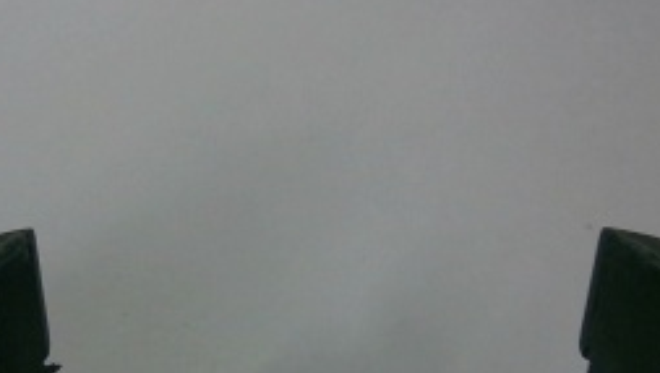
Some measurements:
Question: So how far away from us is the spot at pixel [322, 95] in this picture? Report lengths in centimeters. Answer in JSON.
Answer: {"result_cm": 20.9}

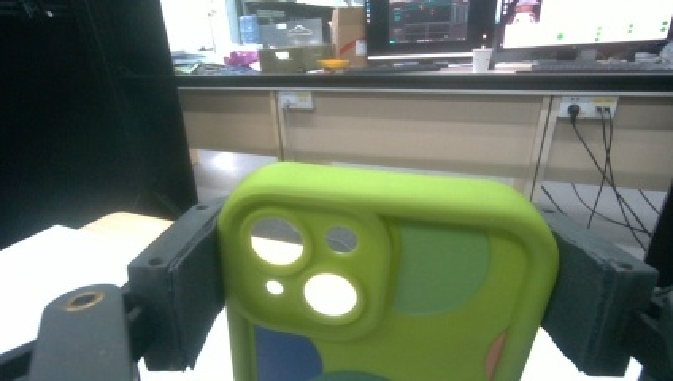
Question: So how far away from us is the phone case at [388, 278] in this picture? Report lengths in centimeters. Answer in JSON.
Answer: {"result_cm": 7.9}

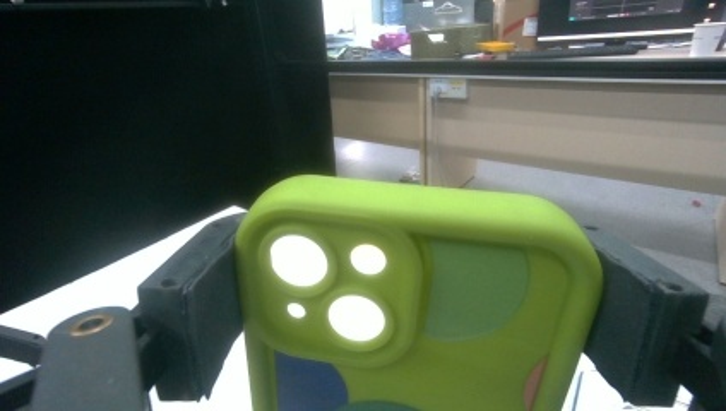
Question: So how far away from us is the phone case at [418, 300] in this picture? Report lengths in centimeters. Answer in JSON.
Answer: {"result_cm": 7.9}

